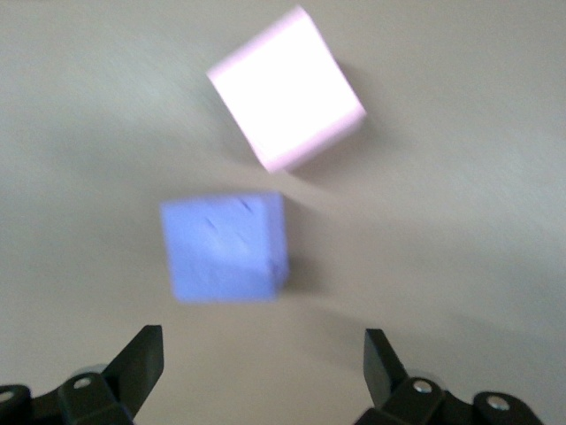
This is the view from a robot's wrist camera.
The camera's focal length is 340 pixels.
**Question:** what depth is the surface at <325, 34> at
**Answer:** The surface at <325, 34> lies at roughly 231 mm from the camera.

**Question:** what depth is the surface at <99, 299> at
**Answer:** The surface at <99, 299> lies at roughly 283 mm from the camera.

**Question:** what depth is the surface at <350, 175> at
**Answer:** The surface at <350, 175> lies at roughly 241 mm from the camera.

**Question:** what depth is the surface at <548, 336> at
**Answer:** The surface at <548, 336> lies at roughly 237 mm from the camera.

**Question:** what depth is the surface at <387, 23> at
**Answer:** The surface at <387, 23> lies at roughly 224 mm from the camera.

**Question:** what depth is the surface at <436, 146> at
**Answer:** The surface at <436, 146> lies at roughly 231 mm from the camera.

